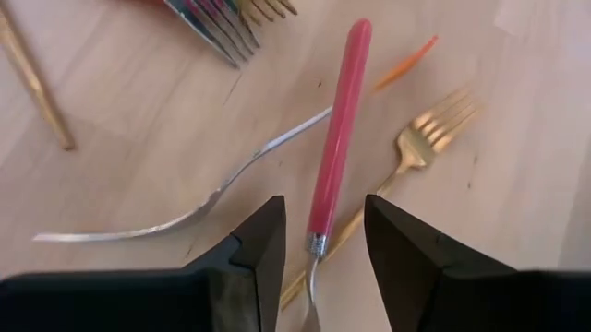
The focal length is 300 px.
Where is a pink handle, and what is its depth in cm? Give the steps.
Position in the image: (345, 104)
Opposite edges: (329, 124), (352, 129)
Apparent size = √((352 - 329)² + (129 - 124)²) = 24 px
Real size ≈ 1.1 cm
Distance from the camera = focal length × real size / apparent size = 300 × 1.1 / 24 = 13.8 cm
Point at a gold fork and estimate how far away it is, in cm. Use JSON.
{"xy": [431, 130], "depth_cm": 16.6}
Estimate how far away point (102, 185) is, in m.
0.13
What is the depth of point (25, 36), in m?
0.13
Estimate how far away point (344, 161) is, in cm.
14.2
